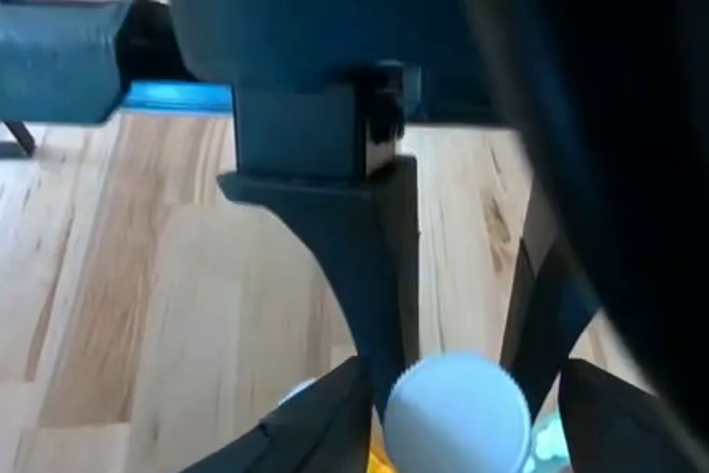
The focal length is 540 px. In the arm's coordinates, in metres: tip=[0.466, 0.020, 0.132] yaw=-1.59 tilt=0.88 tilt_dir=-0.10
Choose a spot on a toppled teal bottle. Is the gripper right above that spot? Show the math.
Toppled teal bottle: at (546, 462)
Going straight down, the gripper lands at: (476, 384)
Offset right in the picture ≈ 0.055 m
Offset up in the picture ≈ 0.015 m (measured in the arm's xy plane; from this camera angle, the point appears below the landing spot)
Picture right, in the arm's axes = (cos(yaw), sin(yaw)) = (cos(-1.59), sin(-1.59)) = (-0.019, -1.000)
Picture up, in the arm's axes = (-sin(yaw), cos(yaw)) = (1.000, -0.019)
Move = offset right × picture right + offset up × picture up = 0.055 × (-0.019, -1.000) + 0.015 × (1.000, -0.019) = (0.014, -0.055) m
New position = tip + move = (0.466, 0.020) + (0.014, -0.055) = (0.480, -0.035) m
Distance to move = √(0.014² + (-0.055)²) = 0.057 m
Lined up (within 0.02 m)? 0.057 ≥ 0.02, so no
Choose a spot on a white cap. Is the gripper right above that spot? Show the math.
White cap: at (459, 411)
Going straight down, the gripper lands at: (476, 384)
Offset right in the picture ≈ -0.006 m
Offset up in the picture ≈ -0.011 m
Picture right, in the arm's axes = (cos(yaw), sin(yaw)) = (cos(-1.59), sin(-1.59)) = (-0.019, -1.000)
Picture up, in the arm's axes = (-sin(yaw), cos(yaw)) = (1.000, -0.019)
Move = offset right × picture right + offset up × picture up = -0.006 × (-0.019, -1.000) + (-0.011) × (1.000, -0.019) = (-0.011, 0.006) m
New position = tip + move = (0.466, 0.020) + (-0.011, 0.006) = (0.455, 0.026) m
Distance to move = √((-0.011)² + 0.006²) = 0.013 m
Lined up (within 0.02 m)? 0.013 < 0.02, so yes
